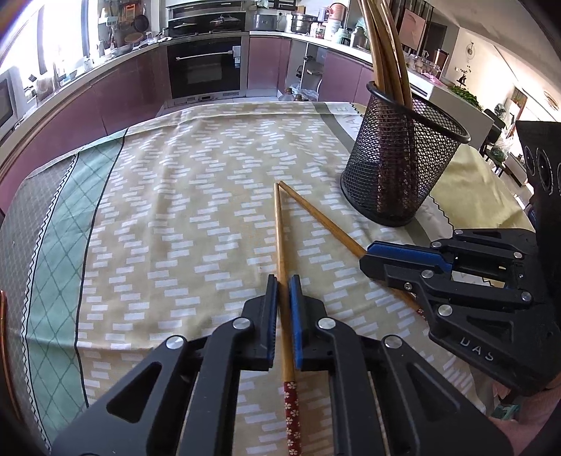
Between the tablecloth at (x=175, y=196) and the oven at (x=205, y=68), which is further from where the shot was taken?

It would be the oven.

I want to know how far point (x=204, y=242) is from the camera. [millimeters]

Roughly 142 mm.

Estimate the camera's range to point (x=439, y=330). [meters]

That's 0.07 m.

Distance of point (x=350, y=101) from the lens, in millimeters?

Roughly 923 mm.

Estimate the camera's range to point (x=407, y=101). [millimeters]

Looks like 134 mm.

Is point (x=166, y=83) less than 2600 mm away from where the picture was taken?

Yes

